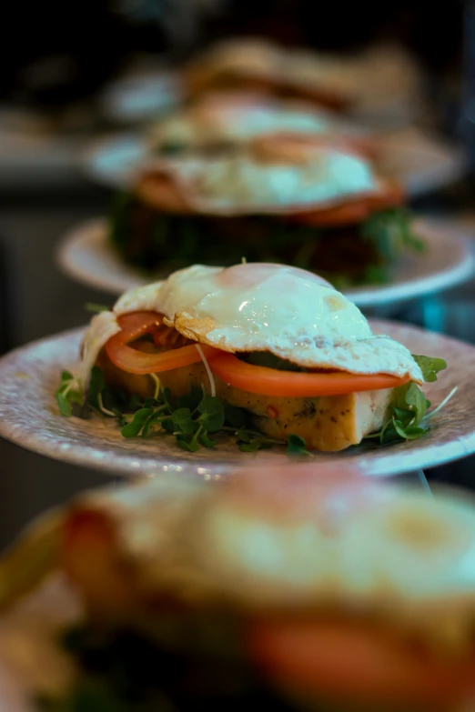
depth check: the open-faced sandwich seen at column 248, row 362 vs the surface at column 100, row 565, which is farther open-faced sandwich seen at column 248, row 362
From where the camera stands, is the surface at column 463, row 591 or the fried egg seen at column 262, row 318 closer? surface at column 463, row 591
Give an estimate of the distance between the tomato slice seen at column 295, row 380 and the open-faced sandwich seen at column 248, row 362. (Unit: centimetres) Leave out the unit. 3.0
Which one is farther, camera-wise: the tomato slice seen at column 295, row 380 or the surface at column 173, row 594? tomato slice seen at column 295, row 380
From the camera, how far is the surface at column 257, row 328 in centimetres? Leave out the unit. 53.9
How far off is the surface at column 100, row 565 from the fried egg seen at column 262, row 318 in centimetres? Leave out the unit. 20.1
